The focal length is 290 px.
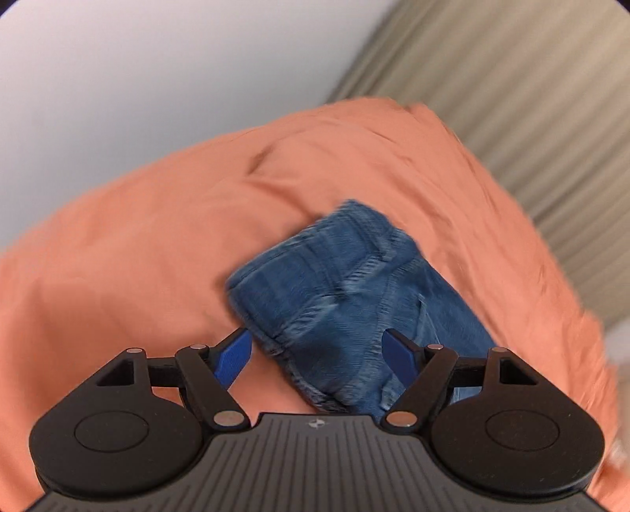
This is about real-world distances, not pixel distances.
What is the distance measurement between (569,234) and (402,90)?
4.442 feet

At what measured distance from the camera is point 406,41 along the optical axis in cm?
116.3

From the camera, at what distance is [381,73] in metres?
1.340

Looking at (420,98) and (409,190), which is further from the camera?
(420,98)

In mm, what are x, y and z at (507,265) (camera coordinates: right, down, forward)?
(487, 7, 648)

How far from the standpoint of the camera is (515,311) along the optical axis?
552 mm

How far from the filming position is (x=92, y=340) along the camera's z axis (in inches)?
6.52

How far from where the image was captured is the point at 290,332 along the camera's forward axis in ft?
0.759

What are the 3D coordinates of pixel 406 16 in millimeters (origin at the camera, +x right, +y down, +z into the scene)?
(450, -1259, 1060)

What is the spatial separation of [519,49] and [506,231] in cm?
107.9

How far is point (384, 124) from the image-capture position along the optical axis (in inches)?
26.00

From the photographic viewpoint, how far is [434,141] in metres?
0.794

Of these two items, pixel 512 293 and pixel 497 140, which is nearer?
pixel 512 293

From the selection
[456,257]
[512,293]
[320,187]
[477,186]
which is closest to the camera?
[320,187]

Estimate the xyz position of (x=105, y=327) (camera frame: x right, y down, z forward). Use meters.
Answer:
(-0.160, 0.049, 0.175)

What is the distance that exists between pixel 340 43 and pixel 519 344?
51.35 inches

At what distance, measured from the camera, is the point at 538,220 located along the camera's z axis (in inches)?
55.83

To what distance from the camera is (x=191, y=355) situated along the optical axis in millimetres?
90

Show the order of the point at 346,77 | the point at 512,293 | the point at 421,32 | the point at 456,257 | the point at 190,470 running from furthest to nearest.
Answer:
the point at 346,77 → the point at 421,32 → the point at 512,293 → the point at 456,257 → the point at 190,470

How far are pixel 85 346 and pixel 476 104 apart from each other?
1707 mm

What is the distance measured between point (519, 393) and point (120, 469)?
0.318 feet

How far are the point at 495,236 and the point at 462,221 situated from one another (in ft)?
0.619

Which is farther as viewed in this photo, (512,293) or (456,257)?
(512,293)
